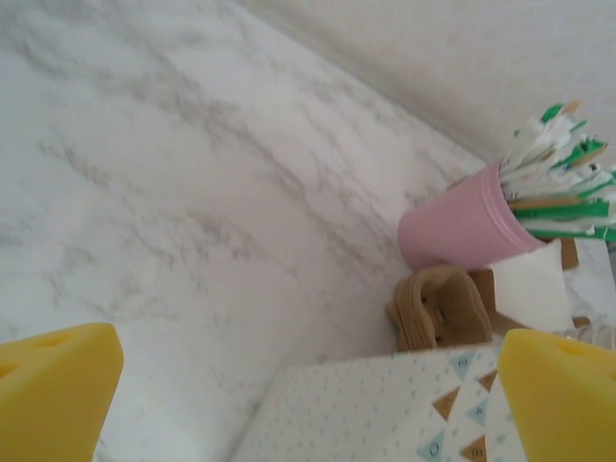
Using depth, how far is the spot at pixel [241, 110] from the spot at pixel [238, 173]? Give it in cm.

9.0 cm.

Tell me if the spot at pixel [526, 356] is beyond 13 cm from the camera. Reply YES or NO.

NO.

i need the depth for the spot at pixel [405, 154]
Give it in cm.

58.0 cm.

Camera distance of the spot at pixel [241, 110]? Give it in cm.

45.7 cm.

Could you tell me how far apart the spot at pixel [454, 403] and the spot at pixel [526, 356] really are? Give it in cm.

9.9 cm.

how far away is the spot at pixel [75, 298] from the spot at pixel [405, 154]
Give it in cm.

47.3 cm.

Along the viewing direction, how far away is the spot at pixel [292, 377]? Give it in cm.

32.8 cm.

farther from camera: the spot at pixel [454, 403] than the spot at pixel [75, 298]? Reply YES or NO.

NO.

